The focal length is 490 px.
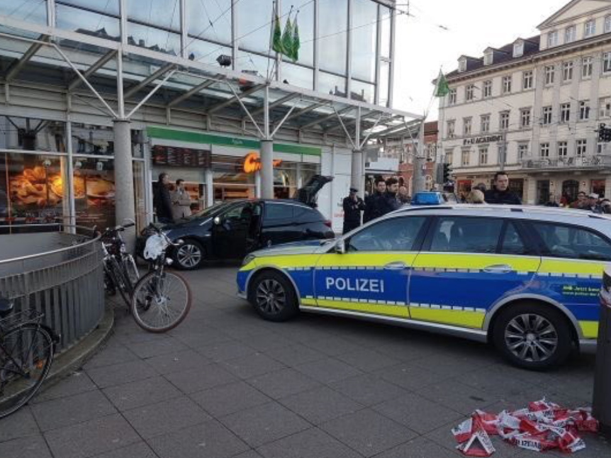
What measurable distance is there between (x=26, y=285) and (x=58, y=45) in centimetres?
766

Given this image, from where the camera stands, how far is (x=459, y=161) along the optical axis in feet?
190

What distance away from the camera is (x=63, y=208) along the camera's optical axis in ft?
39.9

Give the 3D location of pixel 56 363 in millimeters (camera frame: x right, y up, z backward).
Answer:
(-2299, -1239, -4539)

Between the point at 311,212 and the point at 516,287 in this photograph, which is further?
the point at 311,212

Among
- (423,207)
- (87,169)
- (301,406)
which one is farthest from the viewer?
(87,169)

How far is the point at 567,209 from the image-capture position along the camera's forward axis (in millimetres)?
5388

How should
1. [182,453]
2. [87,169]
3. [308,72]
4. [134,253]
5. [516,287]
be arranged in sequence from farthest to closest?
[308,72], [87,169], [134,253], [516,287], [182,453]

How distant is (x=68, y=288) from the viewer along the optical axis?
482cm

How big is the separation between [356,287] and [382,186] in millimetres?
4797

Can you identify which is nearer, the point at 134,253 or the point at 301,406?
the point at 301,406

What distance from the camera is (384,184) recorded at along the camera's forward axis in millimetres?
10284

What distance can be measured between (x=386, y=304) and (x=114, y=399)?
119 inches

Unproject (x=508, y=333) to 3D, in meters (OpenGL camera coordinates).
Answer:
(2.07, -1.06, -5.03)

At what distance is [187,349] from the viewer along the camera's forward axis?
5.36 m

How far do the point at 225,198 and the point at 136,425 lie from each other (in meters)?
12.5

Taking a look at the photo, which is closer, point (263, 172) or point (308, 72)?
point (263, 172)

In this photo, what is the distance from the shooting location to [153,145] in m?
13.4

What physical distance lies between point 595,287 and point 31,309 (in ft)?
16.8

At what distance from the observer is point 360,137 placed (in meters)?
17.6

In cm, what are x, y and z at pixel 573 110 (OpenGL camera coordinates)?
(2523, 1117, -4639)

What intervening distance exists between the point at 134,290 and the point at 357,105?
10321 mm

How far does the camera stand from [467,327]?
5187mm
